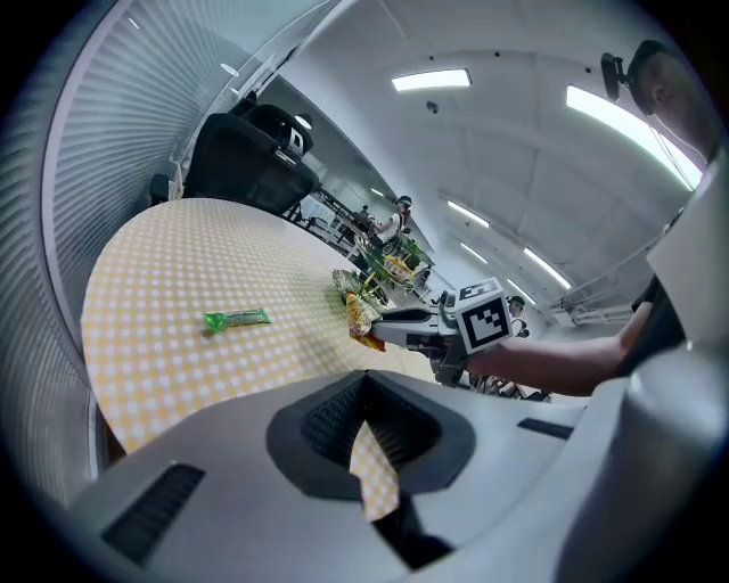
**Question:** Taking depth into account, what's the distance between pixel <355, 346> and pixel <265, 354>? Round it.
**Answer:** Around 8 inches.

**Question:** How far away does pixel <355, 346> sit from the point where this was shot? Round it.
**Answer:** Roughly 15 inches.

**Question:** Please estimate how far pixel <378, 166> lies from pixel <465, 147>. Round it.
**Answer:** roughly 76 inches

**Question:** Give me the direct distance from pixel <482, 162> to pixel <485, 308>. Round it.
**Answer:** I get 167 inches.

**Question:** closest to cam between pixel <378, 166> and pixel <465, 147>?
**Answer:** Pixel <465, 147>, I think.

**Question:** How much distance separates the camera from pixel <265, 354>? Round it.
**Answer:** The camera is 9 inches from pixel <265, 354>.

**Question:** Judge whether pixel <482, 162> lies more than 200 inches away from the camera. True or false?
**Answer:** False.

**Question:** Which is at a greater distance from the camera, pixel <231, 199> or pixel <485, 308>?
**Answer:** Pixel <231, 199>, by depth.

